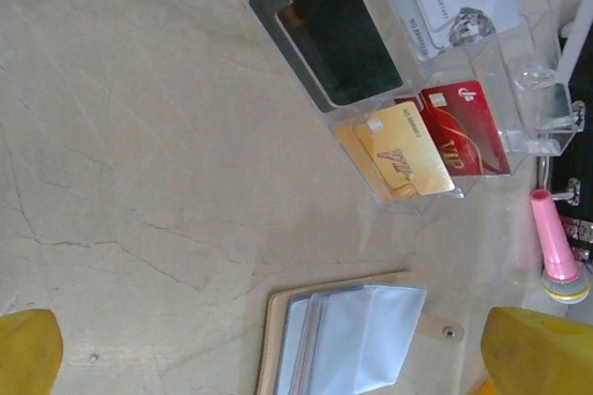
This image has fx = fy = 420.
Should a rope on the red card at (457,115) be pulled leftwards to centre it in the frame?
yes
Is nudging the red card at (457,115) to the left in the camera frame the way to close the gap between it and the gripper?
yes
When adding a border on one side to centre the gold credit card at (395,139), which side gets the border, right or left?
right
